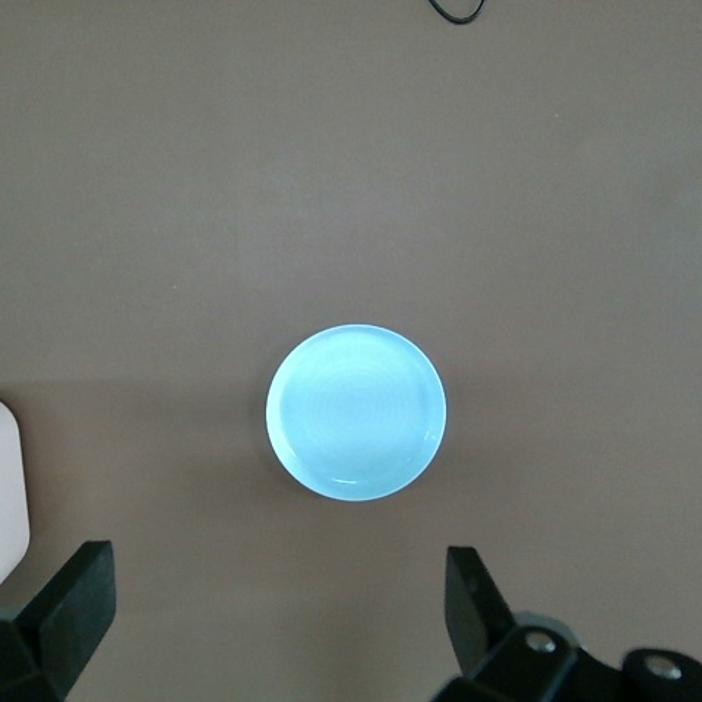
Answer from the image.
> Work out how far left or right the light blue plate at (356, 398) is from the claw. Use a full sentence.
Centering the tool tip on the light blue plate at (356, 398) calls for a sideways translation of 5.0 centimetres right.
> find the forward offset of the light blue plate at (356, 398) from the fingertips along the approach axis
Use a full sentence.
Looking down the gripper's axis, the fingertips are behind the light blue plate at (356, 398) by 42.6 centimetres.
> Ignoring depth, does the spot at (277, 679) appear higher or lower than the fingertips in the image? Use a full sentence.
In the image, the spot at (277, 679) appears lower than the fingertips.
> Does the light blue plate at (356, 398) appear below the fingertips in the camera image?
No.
